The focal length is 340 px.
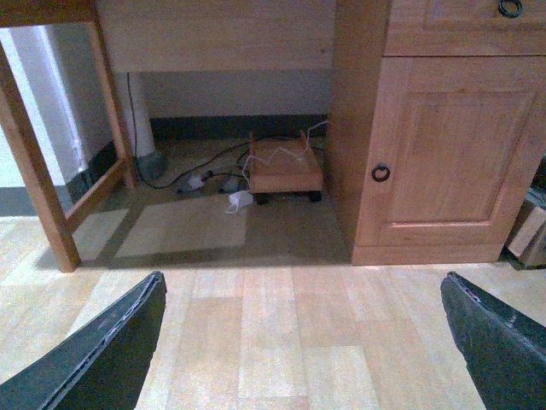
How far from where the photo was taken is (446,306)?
0.099 metres

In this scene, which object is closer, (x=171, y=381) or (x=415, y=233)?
(x=171, y=381)

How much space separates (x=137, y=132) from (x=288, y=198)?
638 millimetres

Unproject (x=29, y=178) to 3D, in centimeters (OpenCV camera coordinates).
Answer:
(-55.6, -6.9, 76.7)

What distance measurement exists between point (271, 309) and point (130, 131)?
2.846ft

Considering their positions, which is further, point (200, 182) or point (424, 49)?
point (200, 182)

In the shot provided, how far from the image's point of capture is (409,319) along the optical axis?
776 millimetres

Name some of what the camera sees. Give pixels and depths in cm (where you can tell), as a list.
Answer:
- white plug (240, 201): 120.4 cm
- low wooden cart (286, 166)
- cupboard door (444, 163): 80.5 cm

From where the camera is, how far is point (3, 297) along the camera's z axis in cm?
83.4

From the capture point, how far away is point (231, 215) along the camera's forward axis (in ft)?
3.777

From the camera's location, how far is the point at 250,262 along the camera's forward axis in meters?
0.950

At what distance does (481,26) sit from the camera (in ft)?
2.131

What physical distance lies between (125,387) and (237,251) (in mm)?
921

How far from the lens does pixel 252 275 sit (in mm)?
907

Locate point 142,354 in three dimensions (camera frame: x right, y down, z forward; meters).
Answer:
(-0.033, 0.037, 0.085)

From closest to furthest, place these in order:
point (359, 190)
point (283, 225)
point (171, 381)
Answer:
point (171, 381) < point (359, 190) < point (283, 225)

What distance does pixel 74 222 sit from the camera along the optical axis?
3.144ft

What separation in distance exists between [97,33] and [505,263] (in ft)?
4.511
